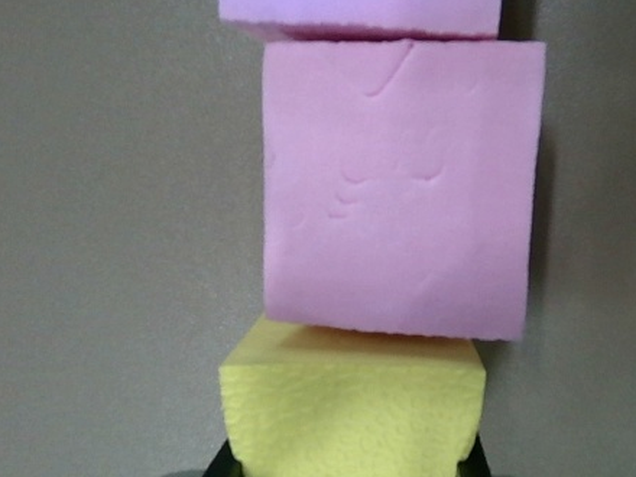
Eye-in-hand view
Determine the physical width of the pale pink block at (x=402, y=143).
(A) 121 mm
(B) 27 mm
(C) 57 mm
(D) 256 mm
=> C
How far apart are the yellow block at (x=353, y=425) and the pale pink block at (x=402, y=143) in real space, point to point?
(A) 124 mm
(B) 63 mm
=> B
